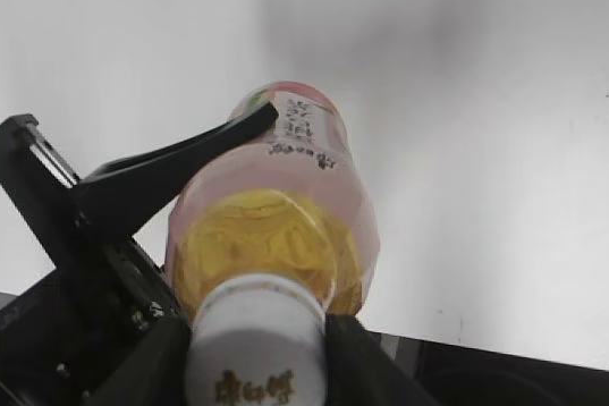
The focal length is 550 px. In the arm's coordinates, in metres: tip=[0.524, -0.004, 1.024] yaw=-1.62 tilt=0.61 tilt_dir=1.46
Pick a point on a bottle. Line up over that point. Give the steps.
Bottle: at (278, 234)
Spot straight below the gripper: (258, 357)
Error right in the image ≈ -0.007 m, ignoring height (the point only appears right of the landing spot because of the viewpoint)
Error up in the image ≈ 0.022 m
Image right, in the arm's axes = (cos(yaw), sin(yaw)) = (cos(-1.62), sin(-1.62)) = (-0.049, -0.999)
Image up, in the arm's axes = (-sin(yaw), cos(yaw)) = (0.999, -0.049)
Move = error right · image right + error up · image up = -0.007 · (-0.049, -0.999) + 0.022 · (0.999, -0.049) = (0.022, 0.006) m
New position = tip + move = (0.524, -0.004) + (0.022, 0.006) = (0.546, 0.002) m
Distance to move = √(0.022² + 0.006²) = 0.023 m
Lined up already (within 0.02 m)? 0.023 ≥ 0.02, so no
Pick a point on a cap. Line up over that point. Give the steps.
Cap: at (256, 369)
Spot straight below the gripper: (258, 357)
Error right in the image ≈ 0.008 m
Error up in the image ≈ 0.007 m, ignoring height (the point only appears below the landing spot because of the viewpoint)
Image right, in the arm's axes = (cos(yaw), sin(yaw)) = (cos(-1.62), sin(-1.62)) = (-0.049, -0.999)
Image up, in the arm's axes = (-sin(yaw), cos(yaw)) = (0.999, -0.049)
Move = error right · image right + error up · image up = 0.008 · (-0.049, -0.999) + 0.007 · (0.999, -0.049) = (0.007, -0.008) m
New position = tip + move = (0.524, -0.004) + (0.007, -0.008) = (0.531, -0.012) m
Distance to move = √(0.007² + (-0.008)²) = 0.011 m
Lined up already (within 0.02 m)? 0.011 < 0.02, so yes
